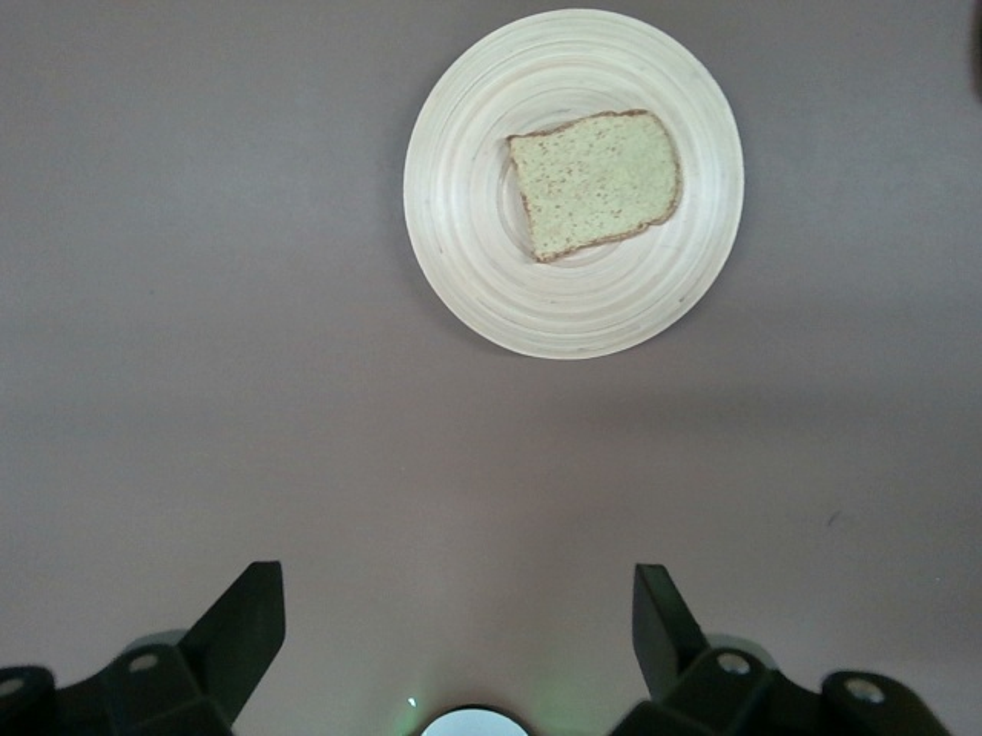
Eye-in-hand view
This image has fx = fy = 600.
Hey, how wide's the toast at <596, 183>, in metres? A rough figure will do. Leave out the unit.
0.14
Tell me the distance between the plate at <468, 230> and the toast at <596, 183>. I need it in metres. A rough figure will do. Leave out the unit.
0.12
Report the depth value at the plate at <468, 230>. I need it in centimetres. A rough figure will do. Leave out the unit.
56
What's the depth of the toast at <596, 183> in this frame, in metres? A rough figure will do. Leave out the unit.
0.54
